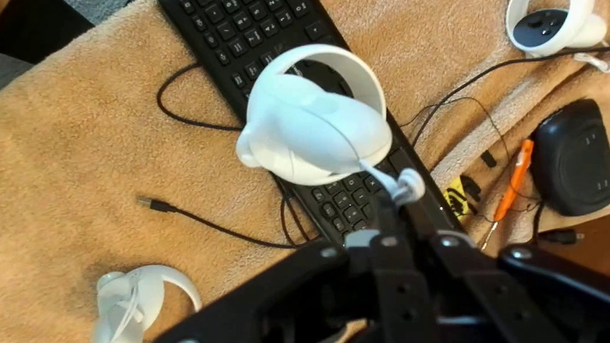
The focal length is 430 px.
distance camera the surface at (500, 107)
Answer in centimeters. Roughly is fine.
Somewhere near 50 centimeters.
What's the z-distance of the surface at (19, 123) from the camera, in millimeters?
I'd estimate 412 millimeters.
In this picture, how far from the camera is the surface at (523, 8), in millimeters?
Depth: 509 millimeters.
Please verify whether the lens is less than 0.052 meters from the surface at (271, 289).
no
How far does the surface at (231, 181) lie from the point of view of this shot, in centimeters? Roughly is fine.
It's about 46 centimeters away.
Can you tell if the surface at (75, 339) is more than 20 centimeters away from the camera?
yes
